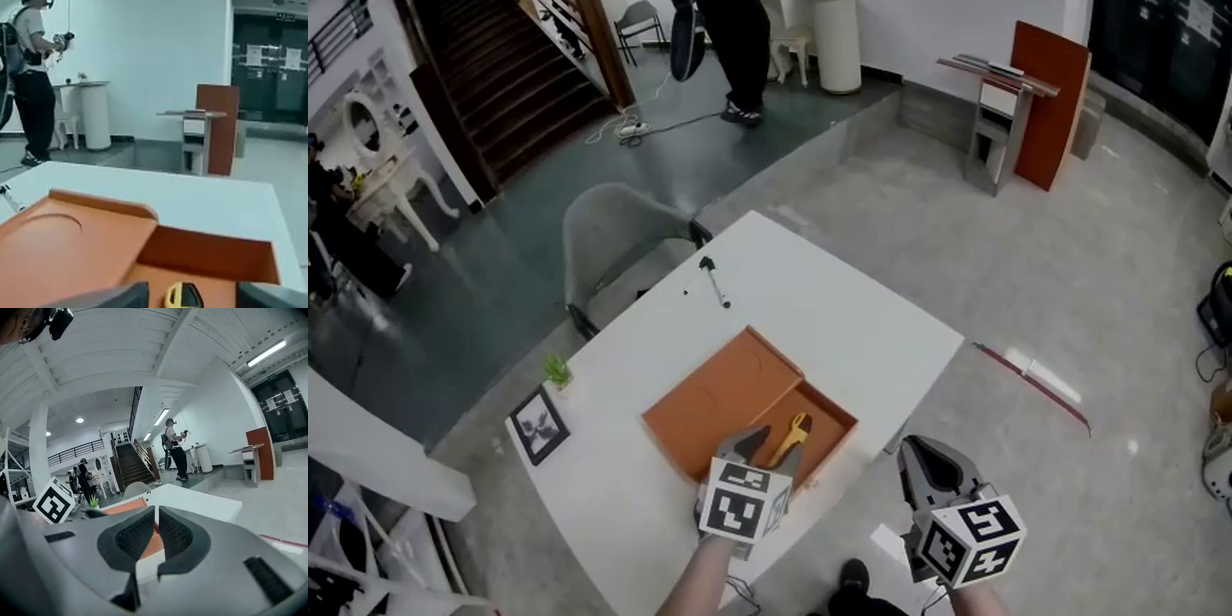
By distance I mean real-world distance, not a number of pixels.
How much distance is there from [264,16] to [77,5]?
12.154 feet

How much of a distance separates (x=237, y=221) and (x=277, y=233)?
0.210 feet

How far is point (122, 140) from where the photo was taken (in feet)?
9.327

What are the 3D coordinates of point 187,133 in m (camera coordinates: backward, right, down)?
(-2.092, 0.322, -0.206)

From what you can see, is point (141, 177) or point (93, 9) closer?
point (141, 177)

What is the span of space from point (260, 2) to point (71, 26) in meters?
3.488

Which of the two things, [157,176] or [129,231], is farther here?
[157,176]

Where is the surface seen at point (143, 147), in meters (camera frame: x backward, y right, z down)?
(-2.769, -0.137, -0.083)

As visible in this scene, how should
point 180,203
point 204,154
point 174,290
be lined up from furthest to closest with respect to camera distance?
point 204,154, point 180,203, point 174,290

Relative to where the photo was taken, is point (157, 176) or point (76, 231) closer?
point (76, 231)

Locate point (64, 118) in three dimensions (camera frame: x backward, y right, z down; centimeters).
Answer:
(-261.3, -108.4, -43.2)

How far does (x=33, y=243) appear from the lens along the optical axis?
0.171m

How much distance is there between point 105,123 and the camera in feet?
8.243

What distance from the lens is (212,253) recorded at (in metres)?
0.193

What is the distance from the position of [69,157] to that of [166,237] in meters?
2.364

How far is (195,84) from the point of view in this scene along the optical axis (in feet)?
7.756

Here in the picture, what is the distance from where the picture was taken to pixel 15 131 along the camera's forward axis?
3563 millimetres

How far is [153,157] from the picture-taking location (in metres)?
2.750

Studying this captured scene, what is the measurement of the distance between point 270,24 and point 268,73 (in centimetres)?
107.3

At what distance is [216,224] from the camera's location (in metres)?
0.305

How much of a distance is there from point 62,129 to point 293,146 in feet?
12.807

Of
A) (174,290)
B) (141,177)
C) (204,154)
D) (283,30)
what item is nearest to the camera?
(174,290)

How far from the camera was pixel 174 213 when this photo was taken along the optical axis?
34.4cm
